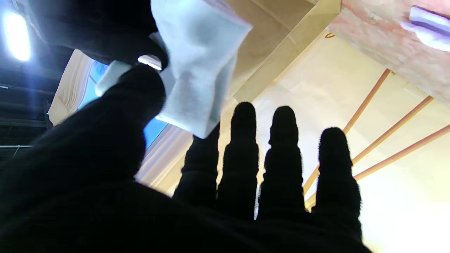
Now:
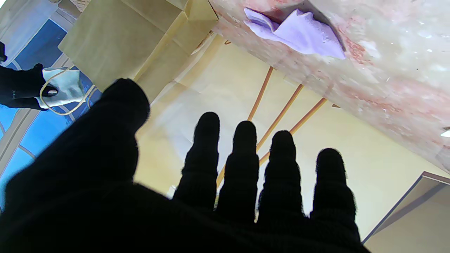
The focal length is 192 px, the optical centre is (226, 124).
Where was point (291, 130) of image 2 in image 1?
[405, 150]
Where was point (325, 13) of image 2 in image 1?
out of view
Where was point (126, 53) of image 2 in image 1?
[242, 51]
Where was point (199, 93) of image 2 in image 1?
[288, 90]
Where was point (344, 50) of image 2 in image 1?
out of view
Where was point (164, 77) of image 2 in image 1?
[269, 75]
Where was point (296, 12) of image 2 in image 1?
out of view
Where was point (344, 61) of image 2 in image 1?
out of view
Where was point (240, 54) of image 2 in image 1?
[345, 51]
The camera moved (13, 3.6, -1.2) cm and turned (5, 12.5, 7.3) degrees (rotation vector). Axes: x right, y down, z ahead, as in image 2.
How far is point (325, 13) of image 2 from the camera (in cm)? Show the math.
In image 1: out of view, so can't triangulate
Estimated depth ≈ 20.4 cm
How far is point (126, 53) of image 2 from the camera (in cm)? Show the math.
In image 1: (242, 51)
Lens distortion: small
Corrected for the turn = (242, 51) rotated by (-5, -12.5, -7.3) degrees = (192, 70)
Parallax in x = 192 - 126 = 66 px
Pixels from centre = 192 - 226 = -34 px
Depth = (focal length · move right - pixels from centre · move ahead) / parallax = (192 · 13 - (-34) · (-1.2)) / 66 = (2496 - 40.8) / 66 = 2455.2 / 66 = 37.2 cm
